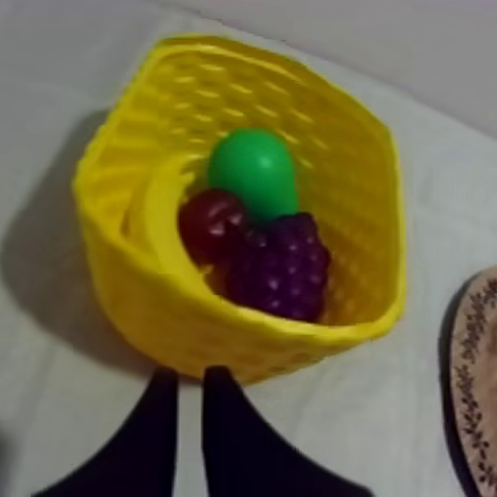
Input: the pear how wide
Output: ~6.6 cm
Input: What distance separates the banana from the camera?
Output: ~35.3 cm
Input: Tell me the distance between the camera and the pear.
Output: ~36.3 cm
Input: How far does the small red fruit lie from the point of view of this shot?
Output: ~34.5 cm
